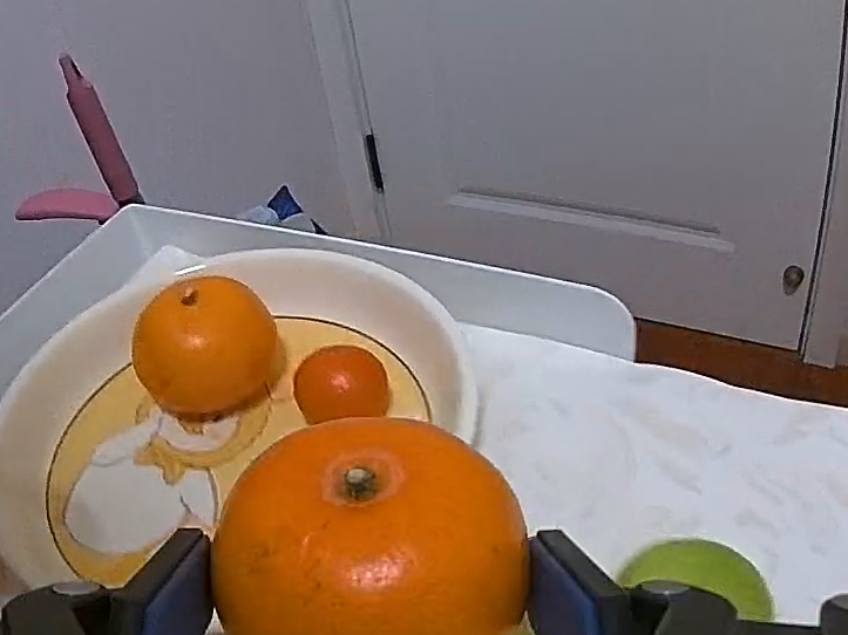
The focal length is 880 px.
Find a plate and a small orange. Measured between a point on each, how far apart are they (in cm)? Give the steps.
Plate: at (88, 472), depth ≈ 35.8 cm
Small orange: at (205, 341), depth ≈ 34.8 cm
Gap in the image plane ≈ 7.8 cm
Depth gap = 35.8 − 34.8 = 1.0 cm
Straight-line distance = √(gap in the image plane² + depth gap²) = √(7.8² + 1.0²) = 7.9 cm
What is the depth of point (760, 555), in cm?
28.1
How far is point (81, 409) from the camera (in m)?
0.383
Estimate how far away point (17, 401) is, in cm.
35.9
